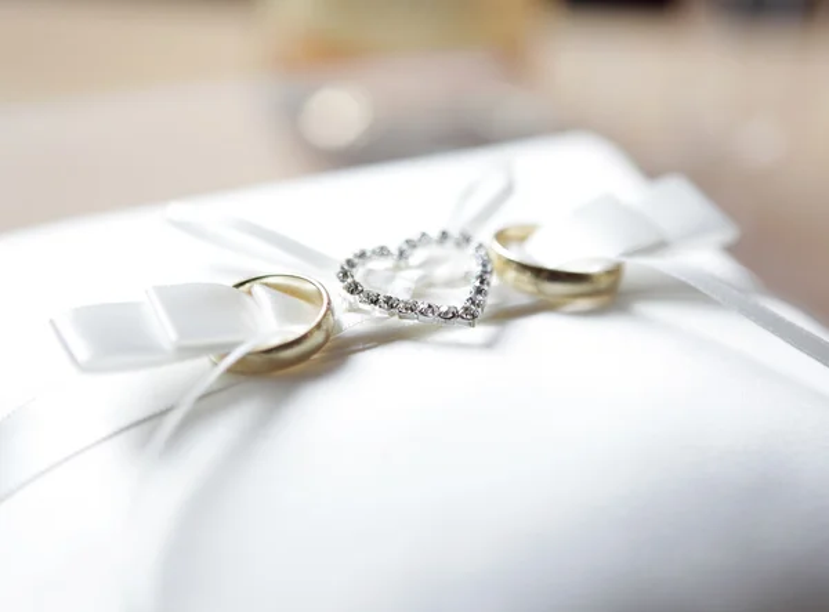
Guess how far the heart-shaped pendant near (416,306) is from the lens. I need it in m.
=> 0.222 m
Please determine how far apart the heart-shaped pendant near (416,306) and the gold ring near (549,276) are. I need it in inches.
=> 0.9 in
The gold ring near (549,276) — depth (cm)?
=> 23.0 cm
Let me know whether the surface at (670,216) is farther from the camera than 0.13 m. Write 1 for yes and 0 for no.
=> 1
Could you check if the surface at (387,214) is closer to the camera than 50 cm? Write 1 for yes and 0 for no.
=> 1
